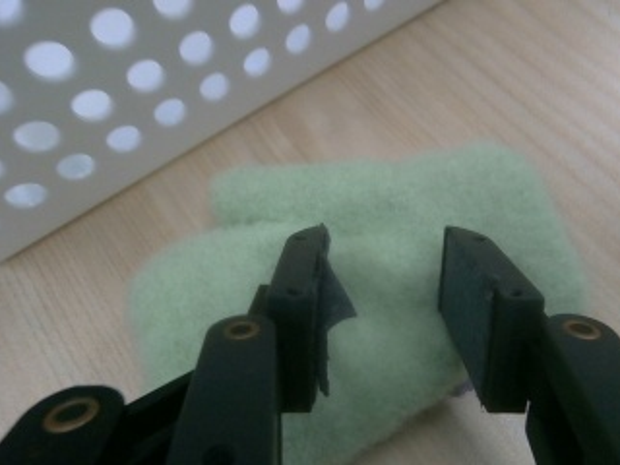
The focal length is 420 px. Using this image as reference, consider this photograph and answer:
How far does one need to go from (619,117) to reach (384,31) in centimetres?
8.7

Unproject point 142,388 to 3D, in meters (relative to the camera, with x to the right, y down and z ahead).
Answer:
(-0.043, 0.040, 0.113)

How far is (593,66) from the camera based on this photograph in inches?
5.53

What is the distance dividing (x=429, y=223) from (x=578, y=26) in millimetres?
108

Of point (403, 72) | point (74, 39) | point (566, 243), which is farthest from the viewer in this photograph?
point (403, 72)

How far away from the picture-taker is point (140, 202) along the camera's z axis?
145mm

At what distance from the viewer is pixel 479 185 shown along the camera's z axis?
112 mm

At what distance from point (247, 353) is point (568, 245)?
0.104 metres

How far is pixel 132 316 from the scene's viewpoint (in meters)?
0.132

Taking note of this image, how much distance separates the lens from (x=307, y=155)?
143 millimetres

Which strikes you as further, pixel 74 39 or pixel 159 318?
pixel 159 318

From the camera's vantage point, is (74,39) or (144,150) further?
(144,150)

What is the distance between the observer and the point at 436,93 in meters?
0.145

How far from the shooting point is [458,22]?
0.154 meters

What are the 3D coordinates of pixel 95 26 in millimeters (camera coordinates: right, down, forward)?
(-45, -44, 94)

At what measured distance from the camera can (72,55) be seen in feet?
0.316

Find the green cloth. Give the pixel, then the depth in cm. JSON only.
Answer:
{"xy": [372, 281], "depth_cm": 10.6}

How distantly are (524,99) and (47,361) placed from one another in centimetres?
17.3
